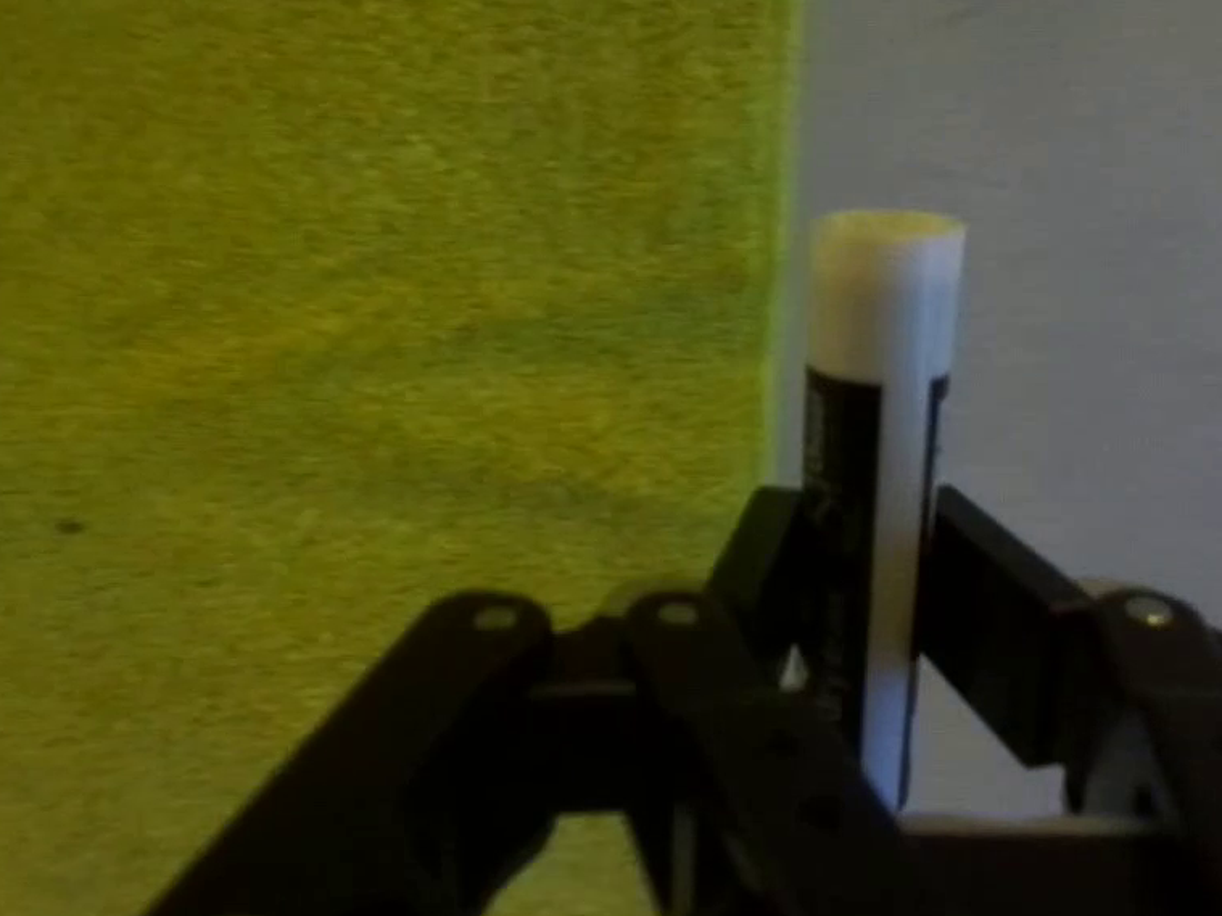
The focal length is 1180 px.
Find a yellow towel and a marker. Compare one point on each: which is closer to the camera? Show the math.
Yellow towel: pixel (195, 142), depth ≈ 23.9 cm
Marker: pixel (883, 255), depth ≈ 14.0 cm
Comparison: 14.0 < 23.9
Closer: marker
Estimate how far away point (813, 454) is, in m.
0.153
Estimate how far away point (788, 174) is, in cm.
22.9
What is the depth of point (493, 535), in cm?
26.0
